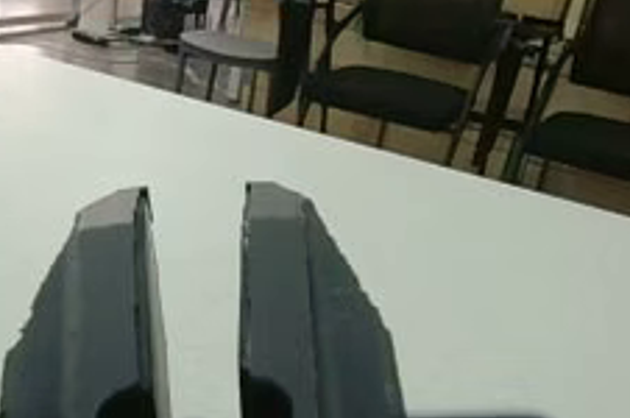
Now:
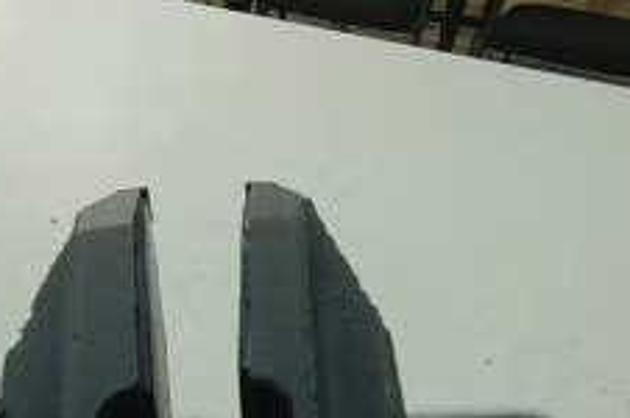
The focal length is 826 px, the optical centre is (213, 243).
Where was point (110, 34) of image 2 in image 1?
[148, 141]
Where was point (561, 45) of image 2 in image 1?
[602, 155]
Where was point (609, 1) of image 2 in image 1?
out of view
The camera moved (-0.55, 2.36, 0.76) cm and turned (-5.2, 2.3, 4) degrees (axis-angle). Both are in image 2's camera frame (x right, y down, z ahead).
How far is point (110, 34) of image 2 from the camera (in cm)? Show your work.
Match in image 1: (148, 141)
Lens distortion: small
With the camera's turn undone = (148, 141) rotated by (5.2, -2.3, -4) degrees = (104, 69)
Parallax in y = 69 - 34 = 35 px
Pixels from centre = 69 - 243 = -174 px
Depth = (focal length × move down - pixels from centre × move ahead) / parallax = (826 × 2.36 - (-174) × 0.76) / 35 = (1949.36 - (-132.24)) / 35 = 2081.6 / 35 = 59.5 cm
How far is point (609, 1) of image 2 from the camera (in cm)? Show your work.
Match in image 1: out of view, so can't triangulate
Depth ≈ 247.9 cm
